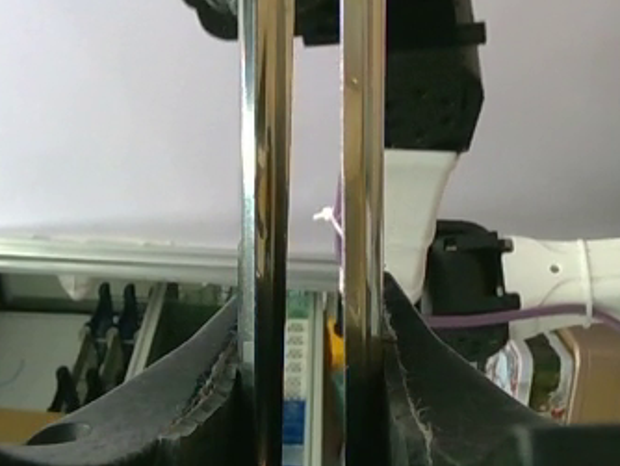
Q1. Out of the spot at pixel x=479, y=288 and the spot at pixel x=21, y=301, which is closer in?
A1. The spot at pixel x=479, y=288.

Q2. Find the distance between the spot at pixel x=106, y=168 and the camera. Give it in cm.
A2. 79.2 cm.

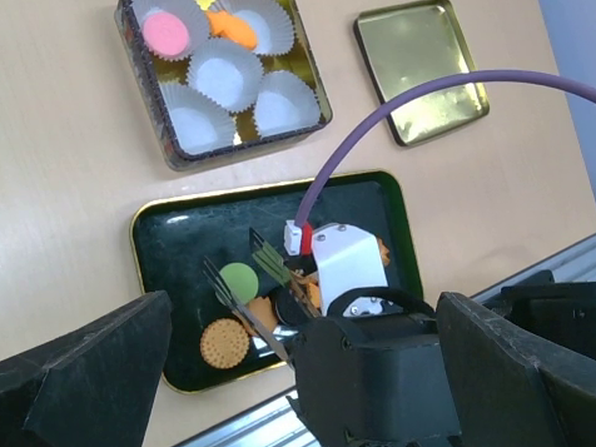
Q3. Out of the spot at pixel x=562, y=411 and the spot at pixel x=480, y=45, which is closer in?
A3. The spot at pixel x=562, y=411.

Q4. Find the distance between the spot at pixel x=369, y=253 and the camera. Give it in cm.
A4. 32.0 cm.

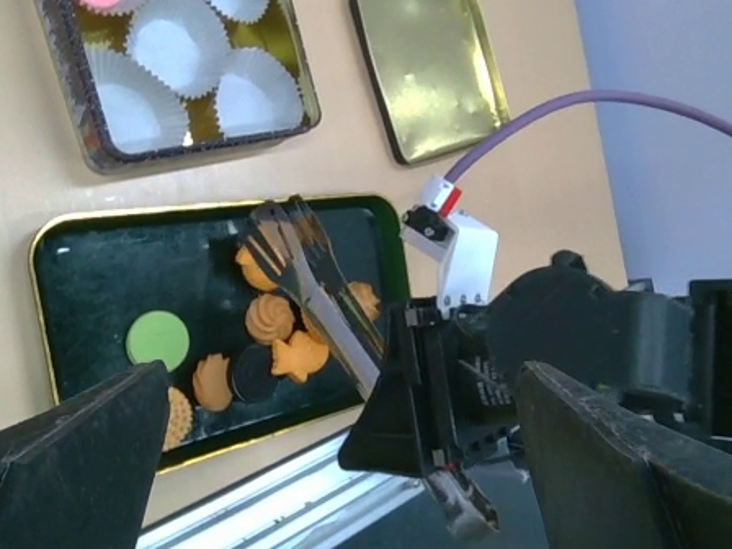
Q5. Out of the spot at pixel x=428, y=231 and the spot at pixel x=355, y=149, which is closer in?
A5. The spot at pixel x=428, y=231.

Q6. Find the distance between the spot at pixel x=265, y=51 and the camera. Give it in cm.
A6. 50.5 cm.

